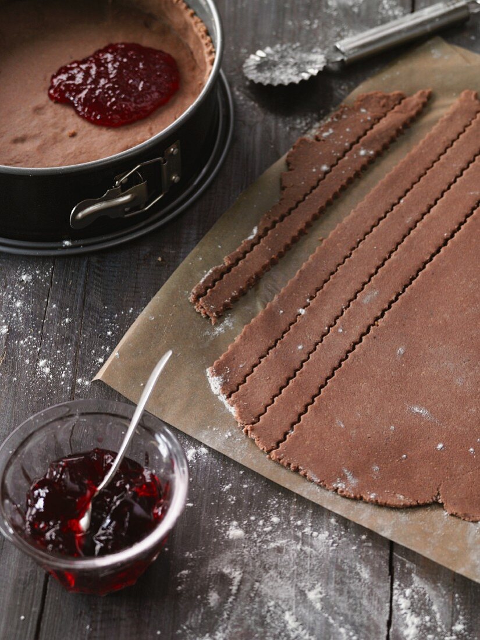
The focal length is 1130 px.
How far away from the viewer does the metal spoon sit?
[a] 59.4 centimetres [b] 283.8 centimetres [c] 129.8 centimetres [d] 27.1 centimetres
Answer:
[a] 59.4 centimetres
